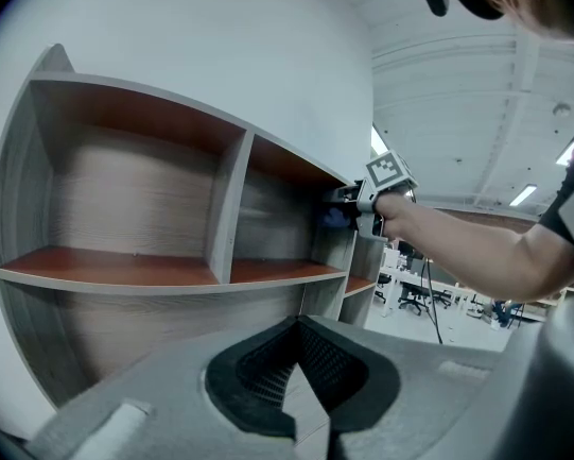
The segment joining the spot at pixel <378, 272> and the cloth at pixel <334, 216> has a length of 37cm.
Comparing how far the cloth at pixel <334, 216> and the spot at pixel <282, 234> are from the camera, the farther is the spot at pixel <282, 234>.
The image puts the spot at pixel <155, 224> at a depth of 24cm.
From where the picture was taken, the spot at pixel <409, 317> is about 220cm away.
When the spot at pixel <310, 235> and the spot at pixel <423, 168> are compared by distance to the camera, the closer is the spot at pixel <310, 235>.
